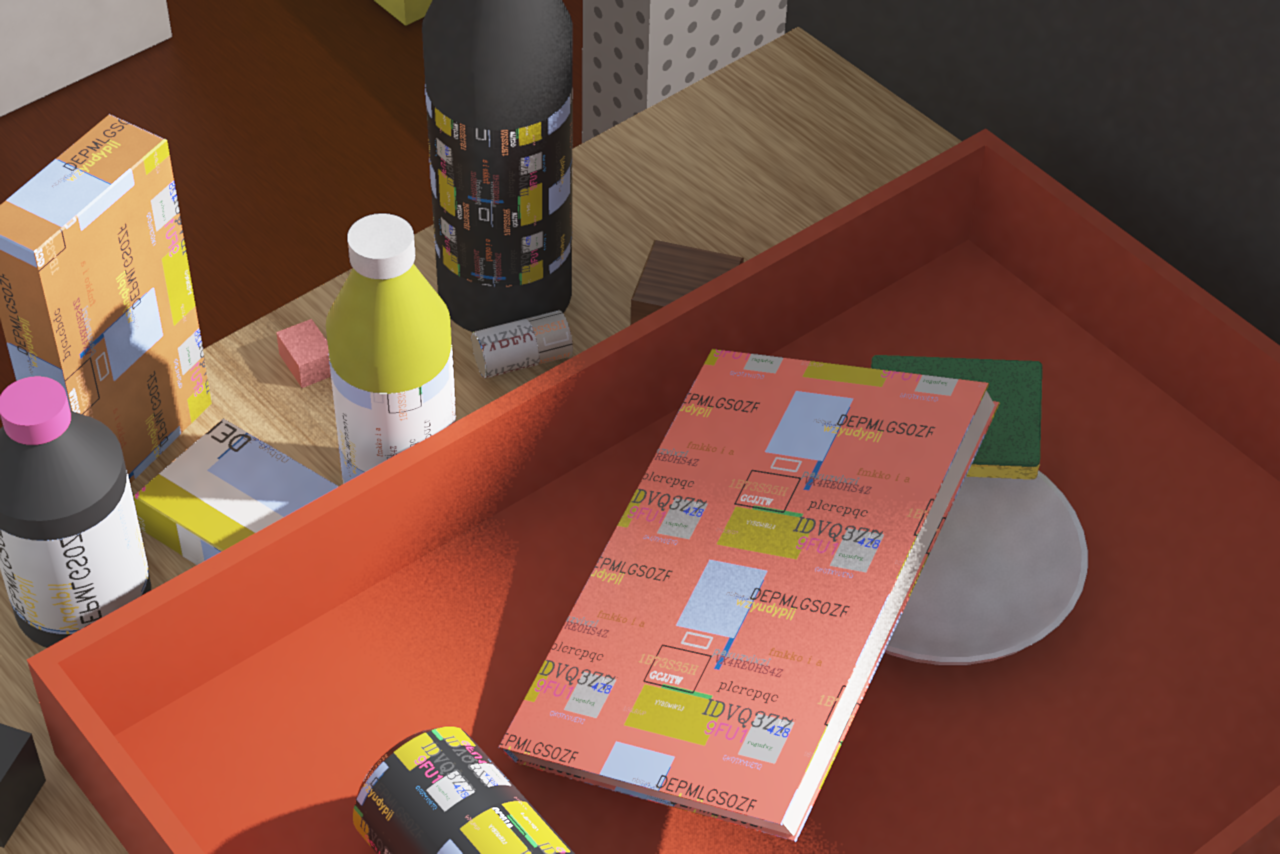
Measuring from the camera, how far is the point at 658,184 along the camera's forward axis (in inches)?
53.07

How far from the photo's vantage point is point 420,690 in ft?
3.59

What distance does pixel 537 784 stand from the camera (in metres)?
1.06

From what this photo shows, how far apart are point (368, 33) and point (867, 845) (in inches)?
72.39

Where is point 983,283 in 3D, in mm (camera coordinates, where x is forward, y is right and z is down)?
(1294, 196, -82)

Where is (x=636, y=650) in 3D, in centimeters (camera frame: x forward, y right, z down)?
(105.4, -0.2, 10.4)

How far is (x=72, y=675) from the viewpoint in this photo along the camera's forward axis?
3.363ft

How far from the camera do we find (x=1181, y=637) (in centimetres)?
112.7

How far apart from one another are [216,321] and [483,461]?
4.270 feet

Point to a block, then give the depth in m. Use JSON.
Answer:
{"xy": [305, 352], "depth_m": 1.225}

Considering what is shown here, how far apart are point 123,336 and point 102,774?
233 millimetres

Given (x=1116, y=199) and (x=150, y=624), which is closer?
(x=150, y=624)

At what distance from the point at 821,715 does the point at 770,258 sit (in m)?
0.30

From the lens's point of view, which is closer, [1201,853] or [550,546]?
[1201,853]

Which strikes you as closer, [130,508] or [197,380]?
[130,508]

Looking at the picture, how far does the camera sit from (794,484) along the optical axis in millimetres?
1072

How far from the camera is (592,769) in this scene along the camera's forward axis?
1024 mm

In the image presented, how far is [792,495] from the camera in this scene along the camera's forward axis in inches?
42.05
